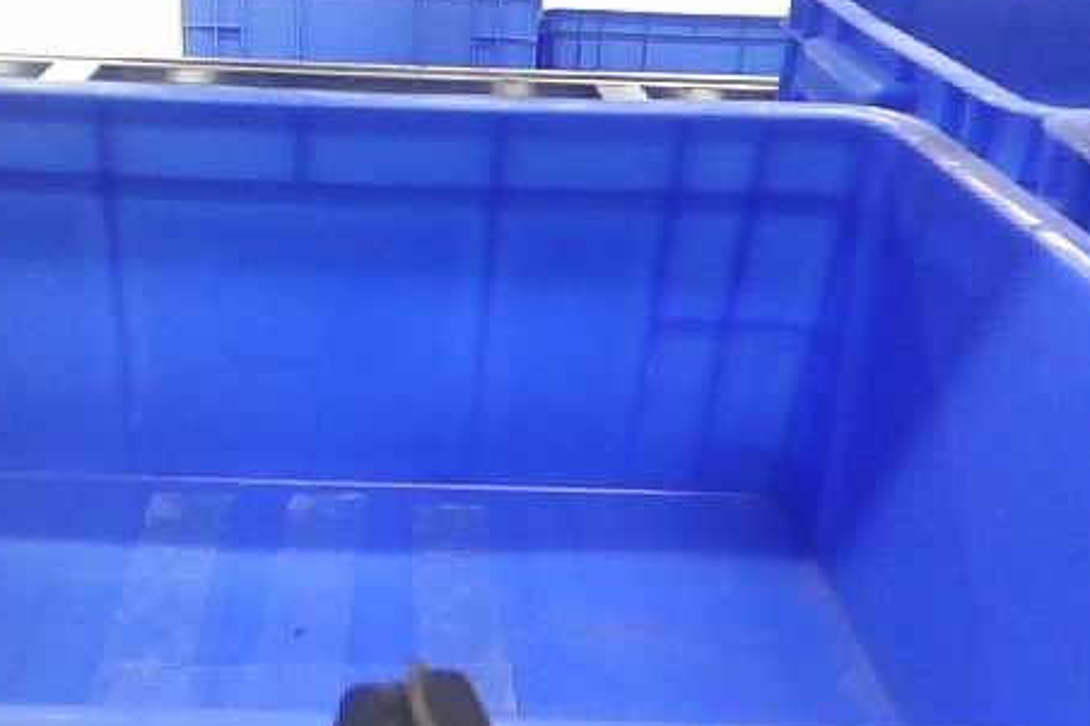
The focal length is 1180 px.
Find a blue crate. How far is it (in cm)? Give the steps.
Pixel: (252, 6)
Edge pixels: (184, 3), (539, 17)
Size in the image = sqrt((539 - 184)^2 + (17 - 3)^2) = 355 px
Real size: about 33.9 cm
Distance = focal length * real size / size in the image = 1180 * 33.9 / 355 = 112.7 cm
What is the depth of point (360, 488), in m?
0.461
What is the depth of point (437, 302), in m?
0.424
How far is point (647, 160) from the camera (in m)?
0.400
